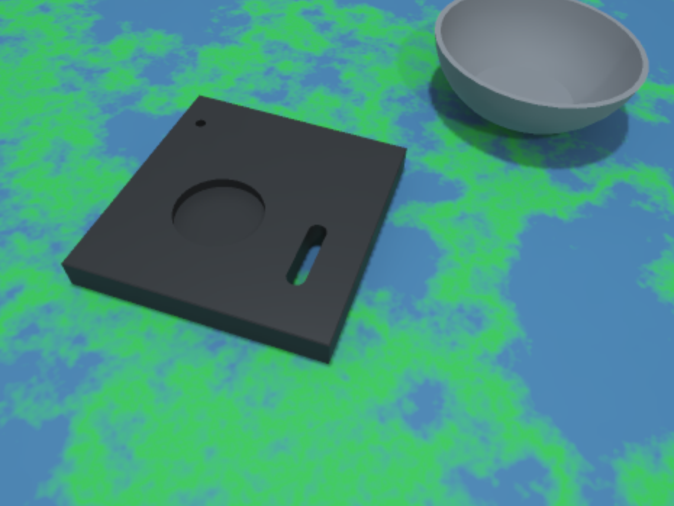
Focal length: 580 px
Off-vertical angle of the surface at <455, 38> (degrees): 30
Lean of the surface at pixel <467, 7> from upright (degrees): 16
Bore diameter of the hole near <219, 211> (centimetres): 4
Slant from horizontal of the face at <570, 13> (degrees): 74
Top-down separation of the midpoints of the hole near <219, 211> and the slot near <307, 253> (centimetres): 4
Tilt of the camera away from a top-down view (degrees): 38
